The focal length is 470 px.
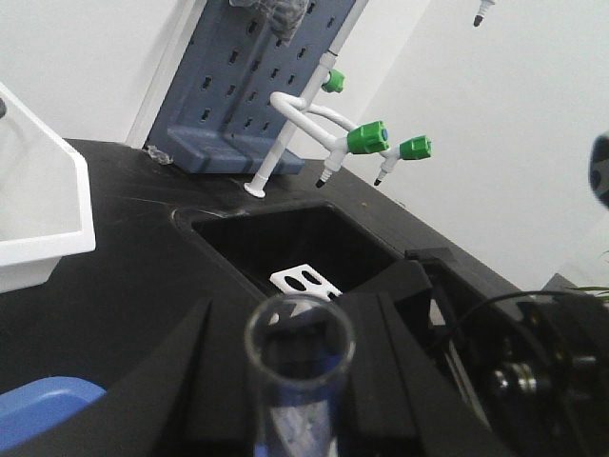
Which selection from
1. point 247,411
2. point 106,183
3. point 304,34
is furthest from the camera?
point 304,34

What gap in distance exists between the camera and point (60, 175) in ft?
1.29

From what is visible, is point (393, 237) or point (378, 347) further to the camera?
point (393, 237)

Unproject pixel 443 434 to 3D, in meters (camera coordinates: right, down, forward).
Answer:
(0.022, 0.033, 0.070)

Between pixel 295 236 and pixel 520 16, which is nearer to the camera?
pixel 295 236

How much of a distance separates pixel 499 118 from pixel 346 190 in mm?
418

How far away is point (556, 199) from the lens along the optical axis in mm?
1138

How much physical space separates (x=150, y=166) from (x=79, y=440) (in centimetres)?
72.6

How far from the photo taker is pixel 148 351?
41.8cm

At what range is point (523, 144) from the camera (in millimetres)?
1163

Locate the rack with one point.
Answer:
(304,280)

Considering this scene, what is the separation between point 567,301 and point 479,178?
3.878 ft

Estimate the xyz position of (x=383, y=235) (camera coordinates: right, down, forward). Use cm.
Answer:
(20.3, 6.0, 106.6)

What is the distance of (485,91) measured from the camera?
47.09 inches

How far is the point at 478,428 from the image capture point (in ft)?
0.24

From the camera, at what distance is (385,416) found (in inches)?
2.97

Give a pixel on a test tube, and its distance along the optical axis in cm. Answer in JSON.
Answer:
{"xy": [296, 408], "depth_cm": 8.3}

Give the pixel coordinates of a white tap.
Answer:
(310, 119)

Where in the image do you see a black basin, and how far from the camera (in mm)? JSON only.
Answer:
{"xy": [285, 233], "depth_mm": 834}

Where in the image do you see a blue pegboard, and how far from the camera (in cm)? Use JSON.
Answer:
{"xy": [239, 87], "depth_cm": 84.6}

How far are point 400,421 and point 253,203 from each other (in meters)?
0.78

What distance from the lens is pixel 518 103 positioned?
116.0 cm
